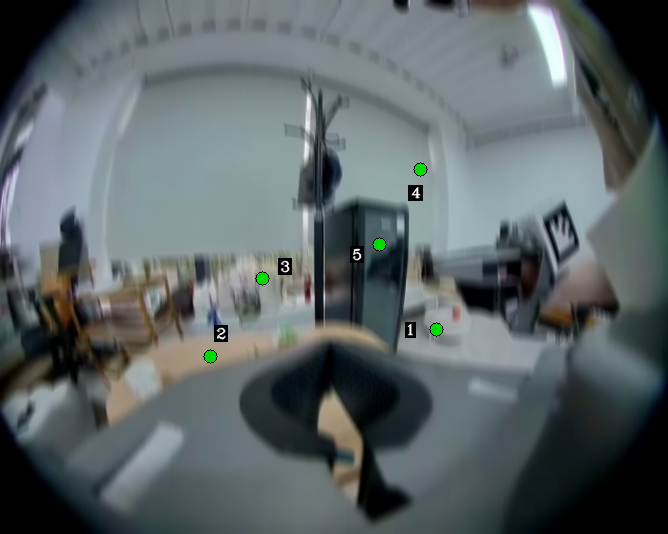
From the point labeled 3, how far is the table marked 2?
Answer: 61.0 cm
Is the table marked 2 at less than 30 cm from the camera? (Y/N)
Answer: N
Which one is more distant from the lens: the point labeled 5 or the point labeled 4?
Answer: The point labeled 4
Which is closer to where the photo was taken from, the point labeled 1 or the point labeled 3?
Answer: The point labeled 3
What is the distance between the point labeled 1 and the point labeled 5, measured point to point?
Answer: 108.2 cm
